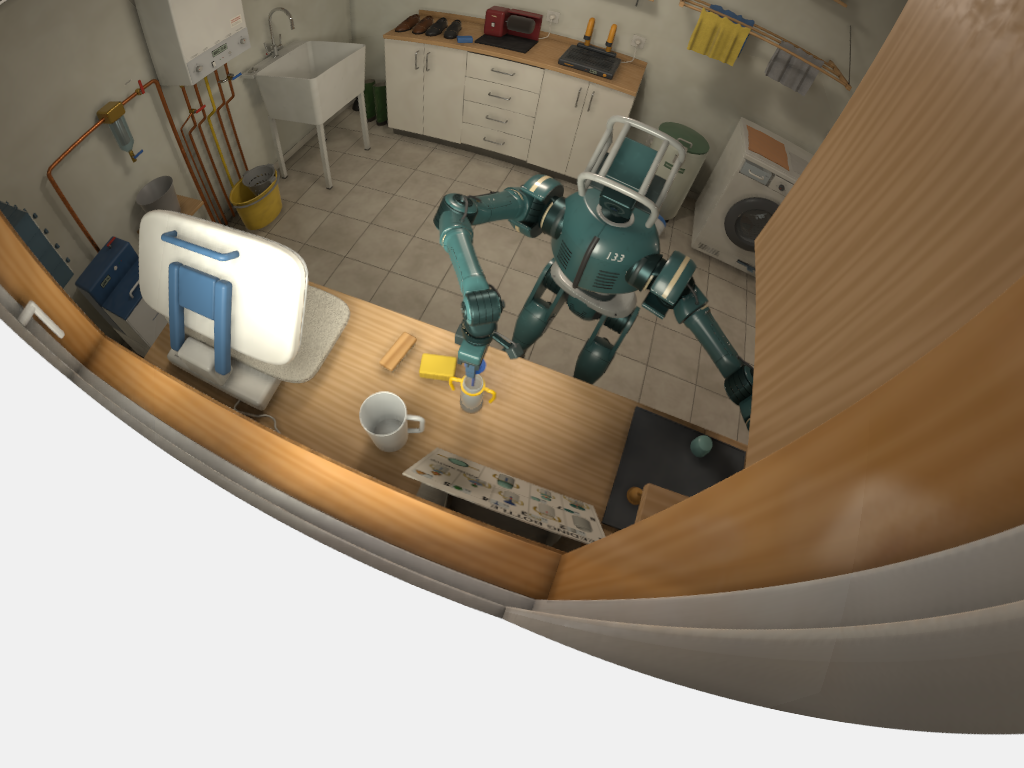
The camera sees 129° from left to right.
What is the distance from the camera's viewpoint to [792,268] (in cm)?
44.2

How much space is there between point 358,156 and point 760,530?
345.0cm

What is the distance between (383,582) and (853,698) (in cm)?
20.0

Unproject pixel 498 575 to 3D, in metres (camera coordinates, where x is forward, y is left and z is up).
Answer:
(0.661, 0.021, -0.295)

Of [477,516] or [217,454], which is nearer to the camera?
[217,454]

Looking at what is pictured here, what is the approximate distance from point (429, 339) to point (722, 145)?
272.2 centimetres

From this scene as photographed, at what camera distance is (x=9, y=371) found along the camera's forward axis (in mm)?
47

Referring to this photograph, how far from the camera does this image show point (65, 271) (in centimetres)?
91.0

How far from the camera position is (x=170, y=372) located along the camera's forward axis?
1114mm

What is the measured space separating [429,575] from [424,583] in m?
0.04

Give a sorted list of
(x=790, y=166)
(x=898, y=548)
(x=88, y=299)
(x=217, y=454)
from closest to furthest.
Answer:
(x=898, y=548)
(x=217, y=454)
(x=88, y=299)
(x=790, y=166)

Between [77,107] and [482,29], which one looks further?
[482,29]

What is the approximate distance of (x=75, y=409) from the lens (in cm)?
9.2

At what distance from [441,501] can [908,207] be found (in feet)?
3.44

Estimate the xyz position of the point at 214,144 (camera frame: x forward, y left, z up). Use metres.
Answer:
(2.091, 1.808, 1.456)

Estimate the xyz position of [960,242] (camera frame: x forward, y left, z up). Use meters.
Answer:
(0.184, -0.293, 0.093)

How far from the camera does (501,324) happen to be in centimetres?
238.6

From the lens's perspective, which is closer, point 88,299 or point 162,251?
point 162,251

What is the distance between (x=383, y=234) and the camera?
8.467 feet

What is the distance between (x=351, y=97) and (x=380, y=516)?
9.173 ft

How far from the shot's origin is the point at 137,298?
5.060 ft

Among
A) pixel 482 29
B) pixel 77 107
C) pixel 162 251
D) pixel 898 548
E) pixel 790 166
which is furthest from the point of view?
pixel 482 29

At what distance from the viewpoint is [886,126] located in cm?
27.8
